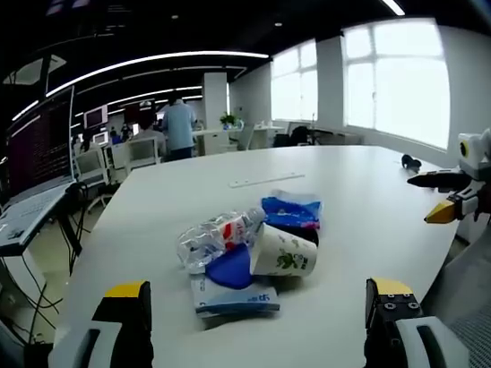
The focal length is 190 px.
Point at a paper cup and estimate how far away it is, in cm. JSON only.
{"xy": [284, 253], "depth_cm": 23.5}
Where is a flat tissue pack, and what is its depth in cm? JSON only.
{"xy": [235, 298], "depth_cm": 22.5}
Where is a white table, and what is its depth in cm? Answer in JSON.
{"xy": [368, 206], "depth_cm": 46.4}
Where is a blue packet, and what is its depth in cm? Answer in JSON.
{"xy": [291, 212], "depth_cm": 39.9}
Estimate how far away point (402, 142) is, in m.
1.759
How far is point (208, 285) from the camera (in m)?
0.250
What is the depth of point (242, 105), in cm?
575.9
